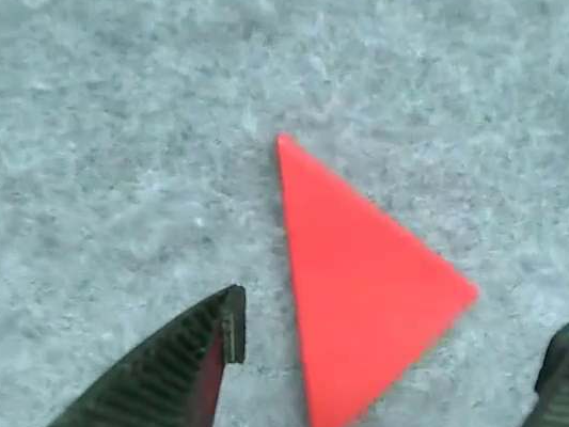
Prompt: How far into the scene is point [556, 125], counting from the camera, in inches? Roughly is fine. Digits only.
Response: 5

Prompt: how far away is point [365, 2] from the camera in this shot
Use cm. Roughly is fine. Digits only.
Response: 11

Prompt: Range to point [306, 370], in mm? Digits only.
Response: 136

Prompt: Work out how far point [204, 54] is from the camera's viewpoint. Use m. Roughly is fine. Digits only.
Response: 0.11

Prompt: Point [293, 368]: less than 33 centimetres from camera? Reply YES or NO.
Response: YES.

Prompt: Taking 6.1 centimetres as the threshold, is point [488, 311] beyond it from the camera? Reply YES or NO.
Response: YES.

